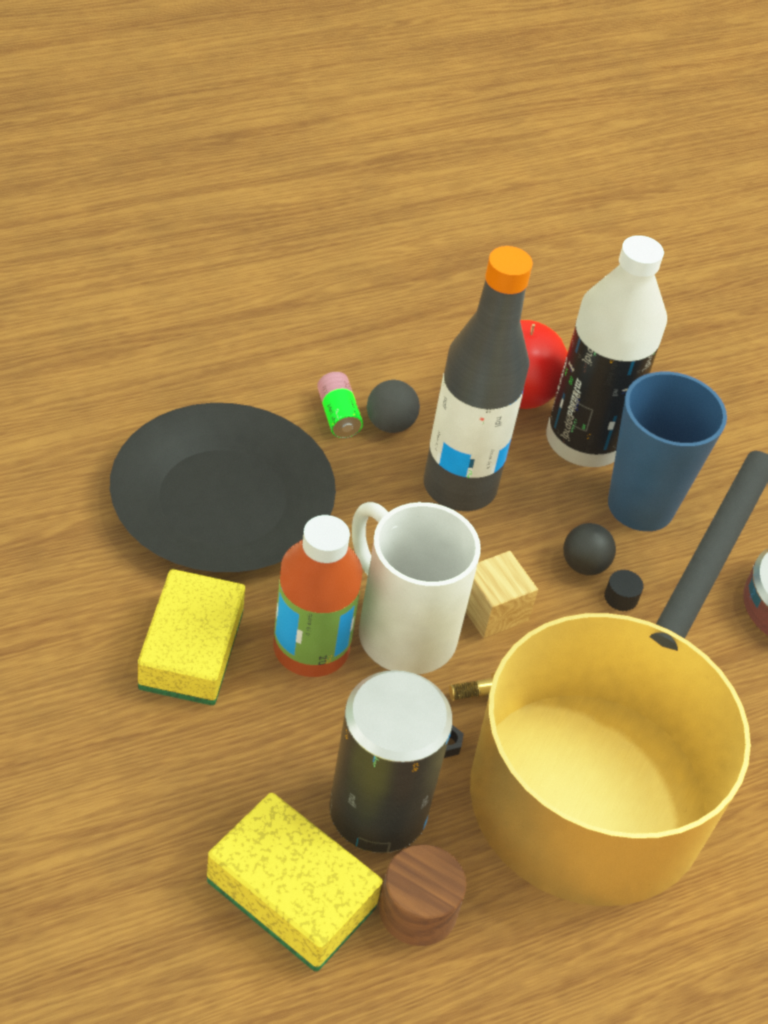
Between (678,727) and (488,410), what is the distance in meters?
0.264

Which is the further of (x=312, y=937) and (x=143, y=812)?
(x=143, y=812)

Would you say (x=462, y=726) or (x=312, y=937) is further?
(x=462, y=726)

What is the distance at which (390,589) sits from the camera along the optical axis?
1.093 meters

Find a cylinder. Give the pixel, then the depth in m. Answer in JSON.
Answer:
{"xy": [422, 895], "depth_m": 1.000}

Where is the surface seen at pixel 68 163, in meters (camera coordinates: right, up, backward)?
(-0.289, 0.320, -1.481)

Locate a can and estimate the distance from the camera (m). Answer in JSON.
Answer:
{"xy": [389, 760], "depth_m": 0.970}

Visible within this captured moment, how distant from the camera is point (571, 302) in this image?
4.709 ft

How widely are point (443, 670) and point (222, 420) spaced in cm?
27.7

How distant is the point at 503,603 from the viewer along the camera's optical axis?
3.801 ft

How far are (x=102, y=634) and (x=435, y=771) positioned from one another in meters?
0.283

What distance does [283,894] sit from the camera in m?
0.993

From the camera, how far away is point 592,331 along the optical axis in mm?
1210

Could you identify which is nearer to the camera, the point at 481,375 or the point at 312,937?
the point at 312,937

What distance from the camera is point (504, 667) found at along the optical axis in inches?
41.63

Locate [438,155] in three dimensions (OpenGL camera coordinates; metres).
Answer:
(0.052, 0.343, -1.552)

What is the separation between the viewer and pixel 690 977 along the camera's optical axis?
102.8 cm

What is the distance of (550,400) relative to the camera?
1.352m

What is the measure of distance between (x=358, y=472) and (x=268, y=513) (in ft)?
0.285
